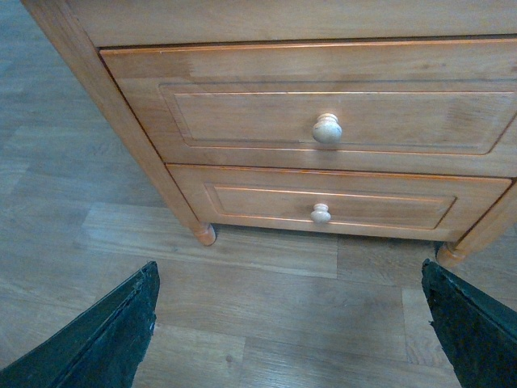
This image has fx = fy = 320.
Q: How much further along its pointing direction must the tool tip go to reach the level of the shut drawer near 243,117? Answer in inches.
A: 8.5 inches.
Q: How far is the shut drawer near 243,117 displaced sideways from the gripper fingers? Answer in inches.
A: Close to 0.9 inches left.
